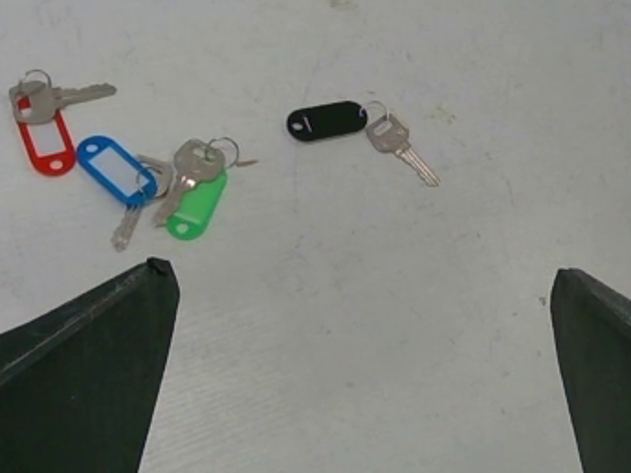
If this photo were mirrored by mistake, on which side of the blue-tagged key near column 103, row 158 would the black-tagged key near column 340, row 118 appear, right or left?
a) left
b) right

a

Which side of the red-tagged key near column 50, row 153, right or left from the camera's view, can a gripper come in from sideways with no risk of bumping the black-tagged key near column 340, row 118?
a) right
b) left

b

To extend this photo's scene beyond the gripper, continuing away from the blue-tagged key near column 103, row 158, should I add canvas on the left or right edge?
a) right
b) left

a

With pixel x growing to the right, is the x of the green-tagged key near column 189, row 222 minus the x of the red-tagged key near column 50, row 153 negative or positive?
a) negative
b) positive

b

